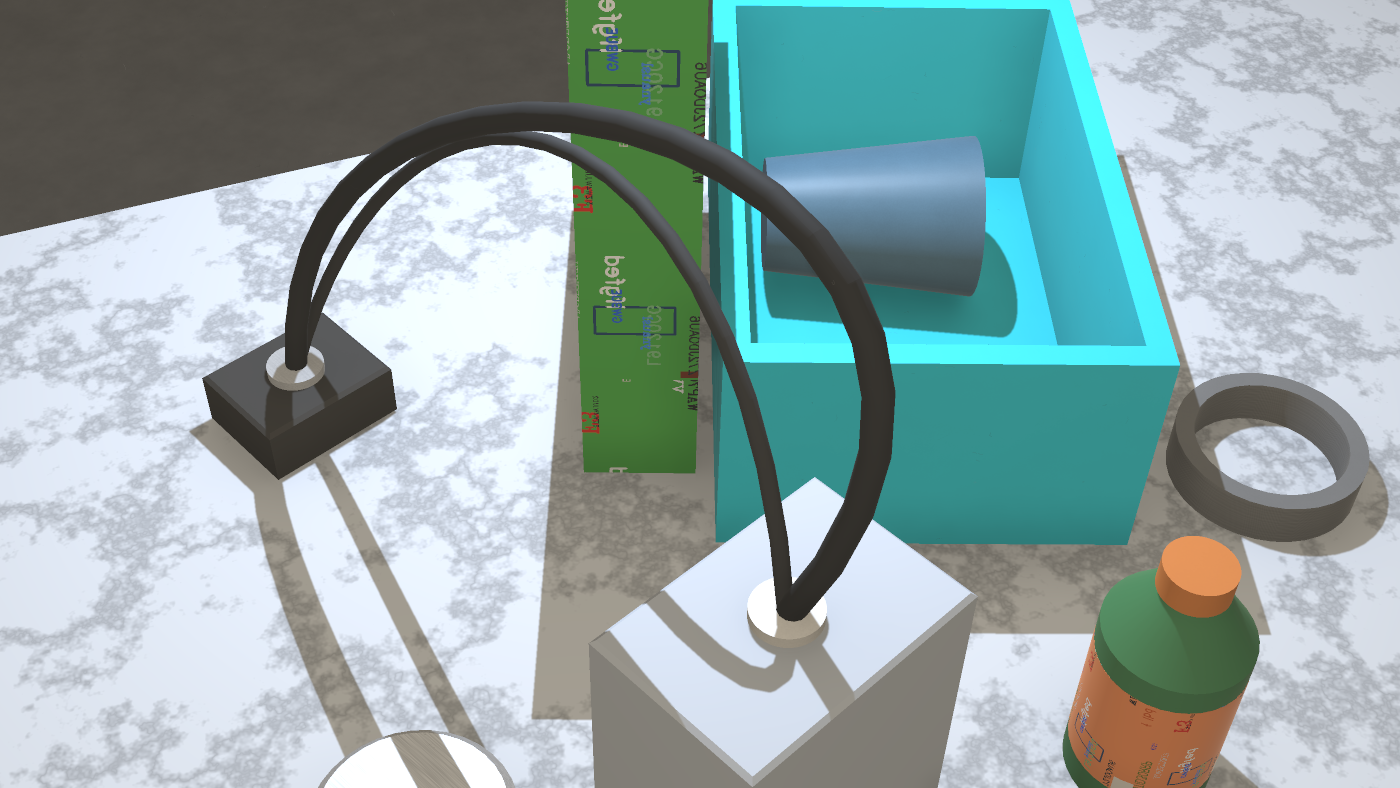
From the viewpoint of this photo, the cup at (890, 212) is 90.5cm away.
The distance between the lens and the bottle at (1163, 673) is 66.8cm.
Measured from the camera, point (139, 735) is 75.0cm away.
Point (974, 304) is at a depth of 95.9cm.
The z-distance from the camera to point (839, 487) is 80.8cm.
In this image, the depth of point (67, 101) is roughly 221.6cm.
The z-distance from the camera to point (580, 778) is 73.9cm.
